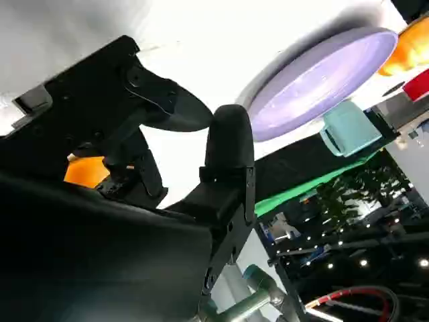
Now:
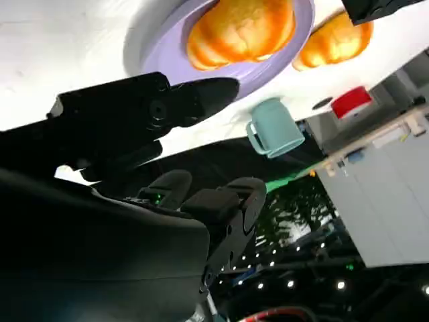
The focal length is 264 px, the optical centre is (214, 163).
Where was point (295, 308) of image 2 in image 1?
[372, 287]
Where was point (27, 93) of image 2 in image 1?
[163, 152]
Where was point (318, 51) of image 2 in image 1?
[396, 63]
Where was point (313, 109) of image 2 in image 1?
[383, 96]
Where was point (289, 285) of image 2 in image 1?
[362, 264]
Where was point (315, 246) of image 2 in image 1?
[388, 222]
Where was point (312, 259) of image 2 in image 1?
[386, 236]
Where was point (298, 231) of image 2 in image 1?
[367, 208]
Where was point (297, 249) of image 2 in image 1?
[367, 226]
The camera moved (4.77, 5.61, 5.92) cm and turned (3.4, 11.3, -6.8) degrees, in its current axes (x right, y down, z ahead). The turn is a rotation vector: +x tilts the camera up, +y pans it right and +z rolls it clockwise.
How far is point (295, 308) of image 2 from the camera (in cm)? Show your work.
Same point in image 1: (372, 287)
Lens distortion: small
With the camera's turn undone = (372, 287) rotated by (-3.4, -11.3, 6.8) degrees = (296, 309)
Shift in x = 296 - 295 = 1 px, too small to triangulate
Depth by eye ≈ 450.7 cm
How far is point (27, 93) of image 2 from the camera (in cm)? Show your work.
Same point in image 1: (163, 152)
Lens distortion: small
With the camera's turn undone = (163, 152) rotated by (-3.4, -11.3, 6.8) degrees = (107, 158)
Shift in x = 107 - 27 = 80 px
Pixels from centre = 107 - 214 = -107 px
Depth = (focal length × move right - pixels from centre × move ahead) / shift = (264 × 4.77 - (-107) × 5.92) / 80 = (1259.28 - (-633.44)) / 80 = 1892.72 / 80 = 23.7 cm
